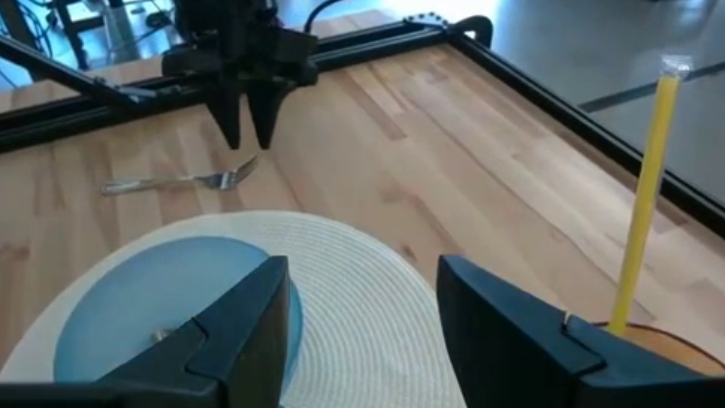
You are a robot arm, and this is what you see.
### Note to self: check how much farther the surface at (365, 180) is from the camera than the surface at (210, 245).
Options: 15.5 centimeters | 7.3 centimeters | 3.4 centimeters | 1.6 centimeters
15.5 centimeters

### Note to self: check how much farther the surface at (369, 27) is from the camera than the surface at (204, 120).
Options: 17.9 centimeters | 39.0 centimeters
17.9 centimeters

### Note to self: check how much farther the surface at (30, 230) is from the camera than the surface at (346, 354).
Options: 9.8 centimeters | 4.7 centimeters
9.8 centimeters

